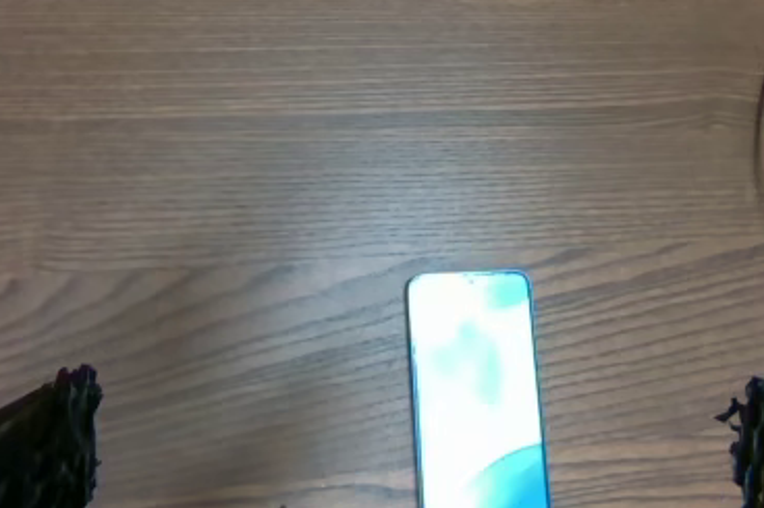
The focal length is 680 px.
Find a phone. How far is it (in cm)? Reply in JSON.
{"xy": [484, 484], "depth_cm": 37.8}
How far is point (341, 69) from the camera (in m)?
0.42
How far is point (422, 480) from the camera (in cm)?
37.4
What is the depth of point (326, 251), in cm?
39.8
